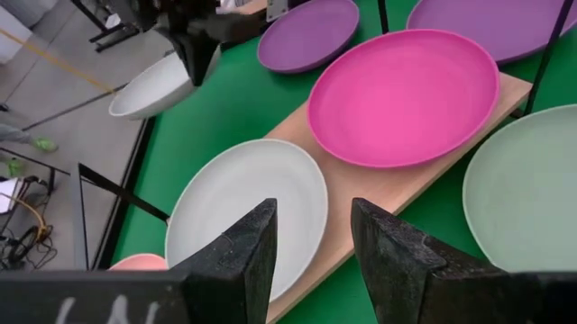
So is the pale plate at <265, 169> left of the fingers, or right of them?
left
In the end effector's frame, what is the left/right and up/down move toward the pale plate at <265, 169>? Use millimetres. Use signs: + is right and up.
[-42, -73]
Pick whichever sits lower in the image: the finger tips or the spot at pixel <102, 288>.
the spot at pixel <102, 288>
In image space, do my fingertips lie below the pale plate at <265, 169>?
yes
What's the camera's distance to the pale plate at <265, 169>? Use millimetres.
359
